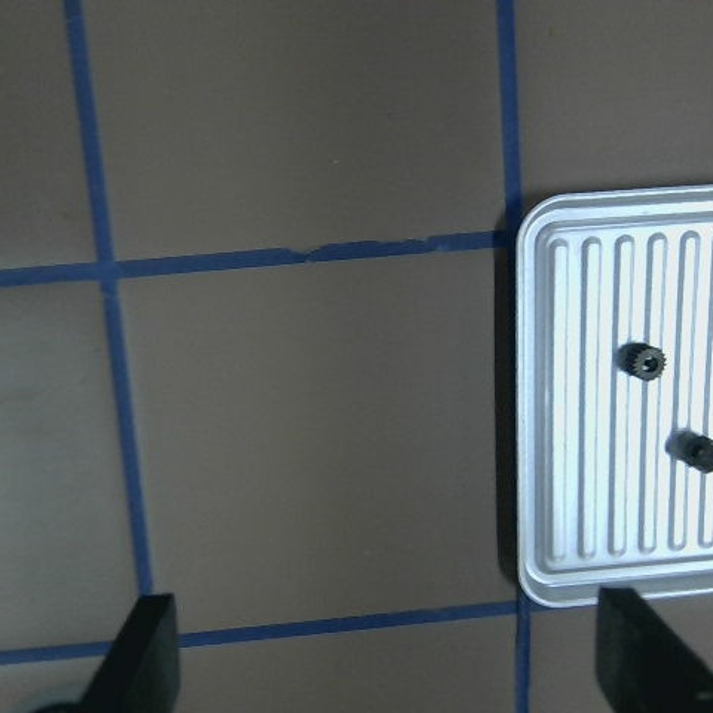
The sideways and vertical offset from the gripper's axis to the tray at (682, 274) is 20.1 cm right and 7.9 cm up.
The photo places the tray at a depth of 41.9 cm.
